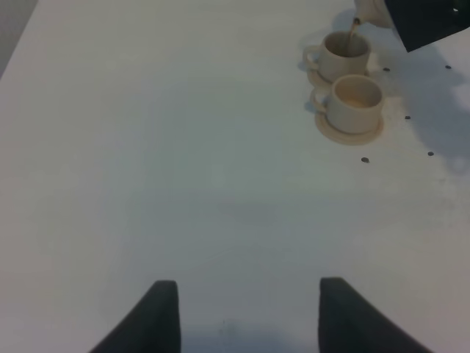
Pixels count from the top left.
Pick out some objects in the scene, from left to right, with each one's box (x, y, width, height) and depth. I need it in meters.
1. beige cup: [303, 32, 68, 51], 0.409 m
2. beige saucer: [308, 70, 61, 23], 0.439 m
3. beige cup: [311, 75, 73, 60], 0.402 m
4. beige saucer: [315, 113, 69, 33], 0.400 m

